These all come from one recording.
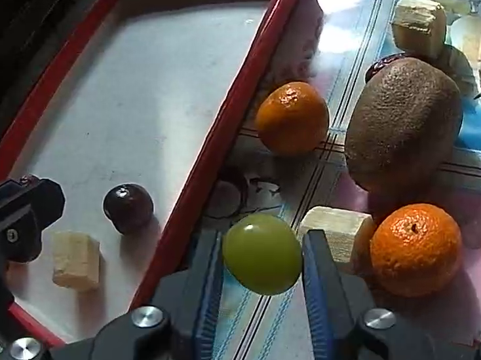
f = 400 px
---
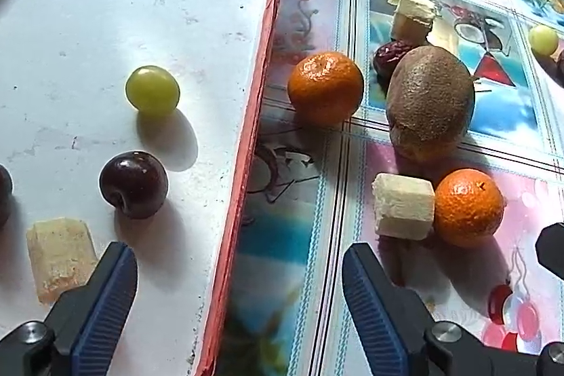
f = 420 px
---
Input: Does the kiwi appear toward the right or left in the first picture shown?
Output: right
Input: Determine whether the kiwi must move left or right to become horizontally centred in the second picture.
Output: left
